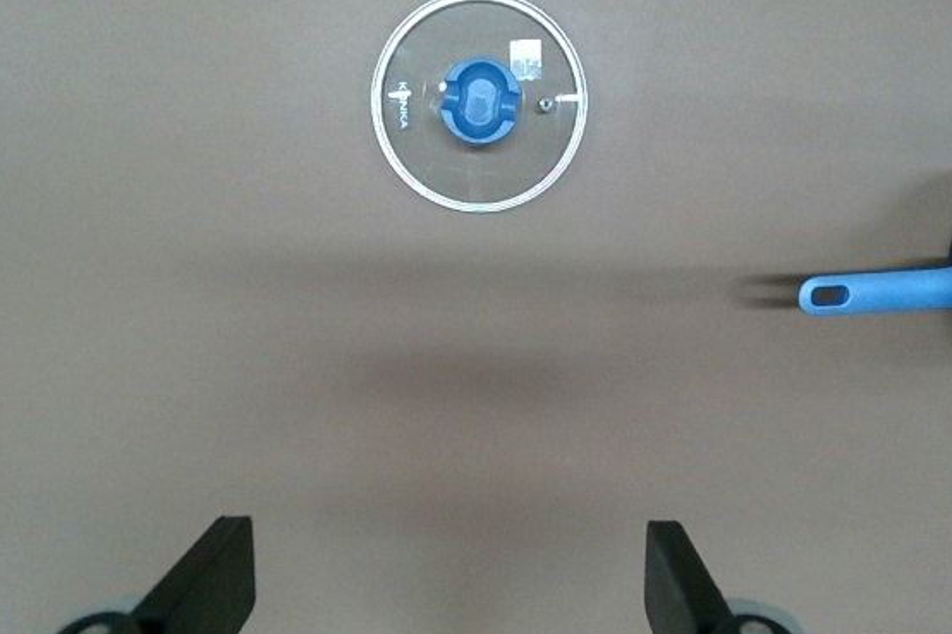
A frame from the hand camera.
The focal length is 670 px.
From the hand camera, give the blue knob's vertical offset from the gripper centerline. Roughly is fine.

In tool coordinates, the vertical delta from the gripper's pointing axis to the blue knob is 16 cm up.

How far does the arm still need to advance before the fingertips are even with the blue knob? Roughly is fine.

Along where the gripper points, the separation between its tips and the blue knob is 34 cm.

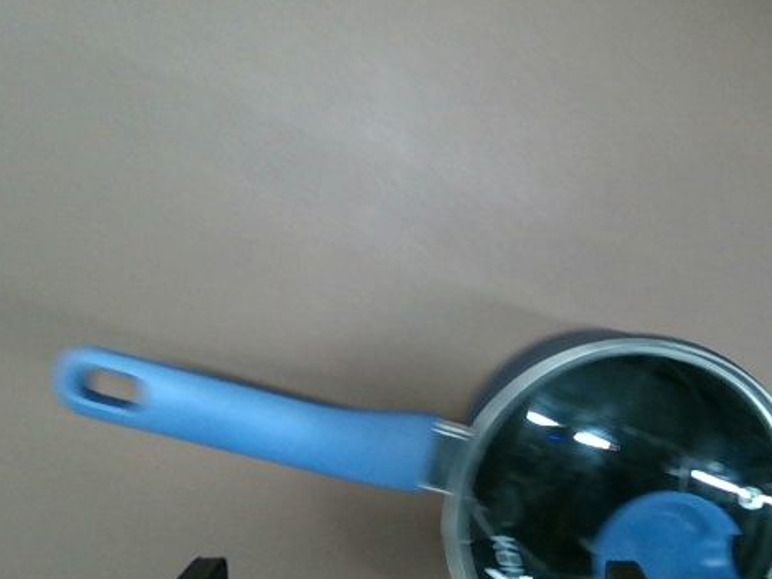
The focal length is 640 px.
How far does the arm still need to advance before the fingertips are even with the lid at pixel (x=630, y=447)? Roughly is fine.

Along where the gripper points, the separation between its tips and the lid is 16 cm.

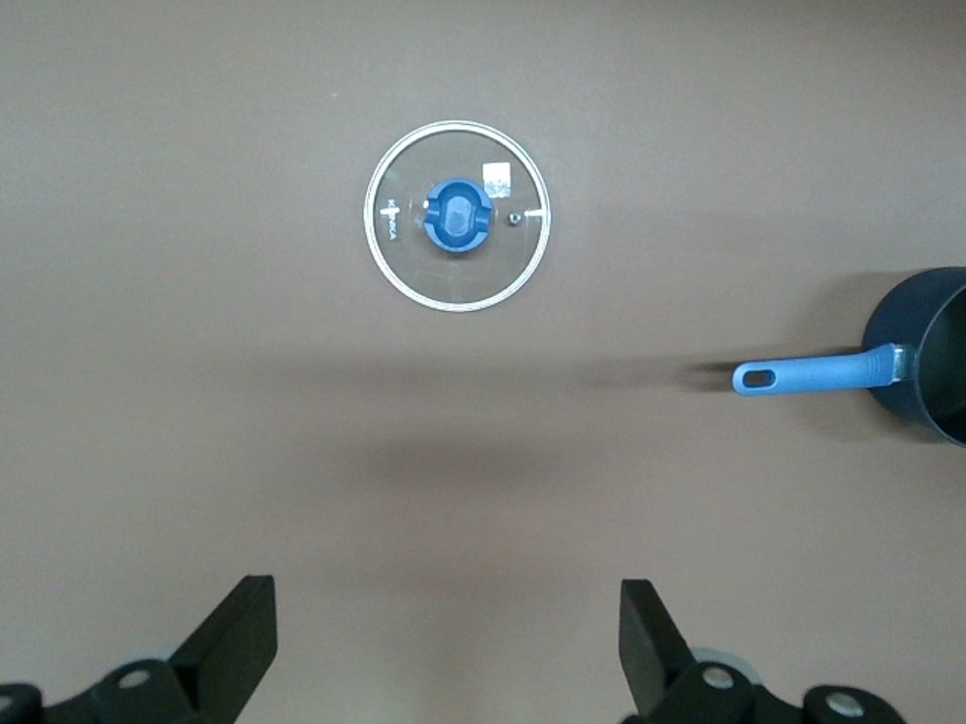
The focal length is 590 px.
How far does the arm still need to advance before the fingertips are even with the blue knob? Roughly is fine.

Along where the gripper points, the separation between its tips and the blue knob is 35 cm.

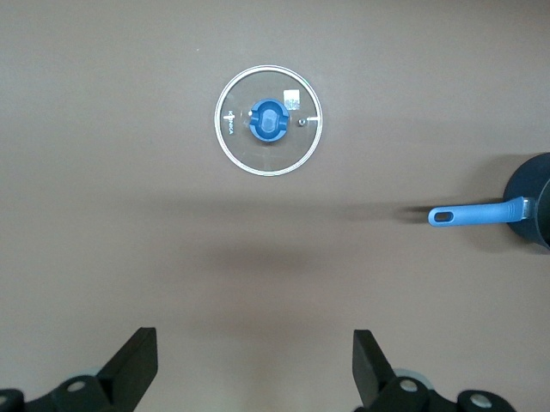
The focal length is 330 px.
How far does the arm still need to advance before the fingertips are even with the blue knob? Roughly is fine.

Along where the gripper points, the separation between its tips and the blue knob is 34 cm.

